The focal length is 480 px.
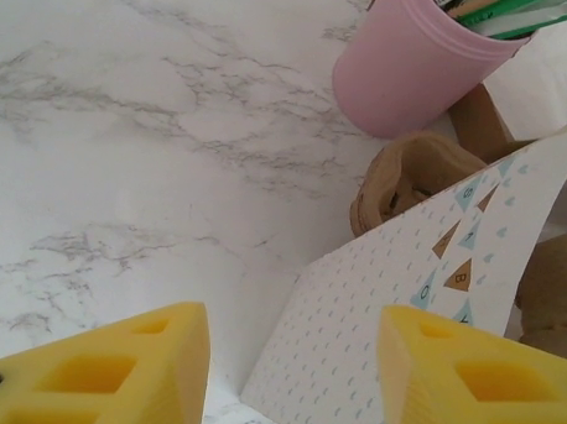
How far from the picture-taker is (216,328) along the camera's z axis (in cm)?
36.1

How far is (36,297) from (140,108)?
0.16m

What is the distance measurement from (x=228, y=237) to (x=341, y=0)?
0.888 ft

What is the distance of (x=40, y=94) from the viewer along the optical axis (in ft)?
1.23

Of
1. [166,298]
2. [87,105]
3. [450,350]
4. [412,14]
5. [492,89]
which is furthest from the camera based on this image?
[492,89]

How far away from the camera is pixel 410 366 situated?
0.07 m

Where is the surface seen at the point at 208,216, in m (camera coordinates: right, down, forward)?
(-0.059, 0.003, 0.382)

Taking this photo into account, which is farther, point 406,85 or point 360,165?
point 360,165

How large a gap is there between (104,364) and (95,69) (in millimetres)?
371

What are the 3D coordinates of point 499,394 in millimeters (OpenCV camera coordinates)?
(32, 27, 73)

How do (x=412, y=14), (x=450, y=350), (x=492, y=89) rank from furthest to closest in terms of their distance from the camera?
(x=492, y=89), (x=412, y=14), (x=450, y=350)

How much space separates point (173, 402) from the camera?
0.244 ft

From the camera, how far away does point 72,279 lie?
0.35 metres

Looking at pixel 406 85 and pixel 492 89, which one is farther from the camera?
pixel 492 89

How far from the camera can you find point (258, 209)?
394 millimetres

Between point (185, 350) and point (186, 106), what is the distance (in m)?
0.35

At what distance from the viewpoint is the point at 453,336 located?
7.8 centimetres

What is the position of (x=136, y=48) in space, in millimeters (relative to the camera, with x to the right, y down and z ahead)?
(-126, -140, 406)

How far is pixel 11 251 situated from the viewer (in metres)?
0.34

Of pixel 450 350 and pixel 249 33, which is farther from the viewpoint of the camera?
pixel 249 33

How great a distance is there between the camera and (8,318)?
33.1 centimetres

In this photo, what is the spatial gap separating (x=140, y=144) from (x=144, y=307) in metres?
0.13

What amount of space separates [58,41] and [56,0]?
41 mm
